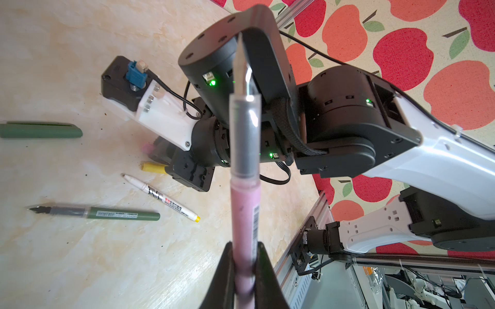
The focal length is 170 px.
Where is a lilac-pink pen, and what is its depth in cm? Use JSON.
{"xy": [245, 102], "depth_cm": 5.3}
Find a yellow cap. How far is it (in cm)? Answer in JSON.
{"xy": [155, 168], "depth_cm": 26.0}
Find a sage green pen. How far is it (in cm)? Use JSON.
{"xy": [91, 213], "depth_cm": 19.4}
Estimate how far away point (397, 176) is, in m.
0.17
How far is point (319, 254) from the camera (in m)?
0.50
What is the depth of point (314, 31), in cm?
71.2
